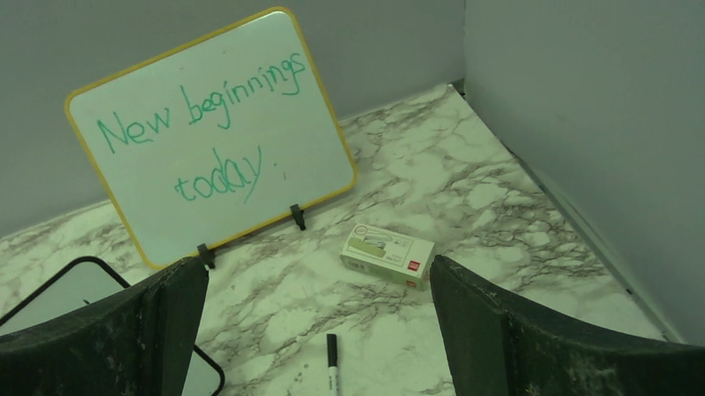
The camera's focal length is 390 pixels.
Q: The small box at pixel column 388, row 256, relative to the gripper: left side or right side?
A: right
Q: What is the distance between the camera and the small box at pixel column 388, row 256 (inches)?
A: 19.1 inches
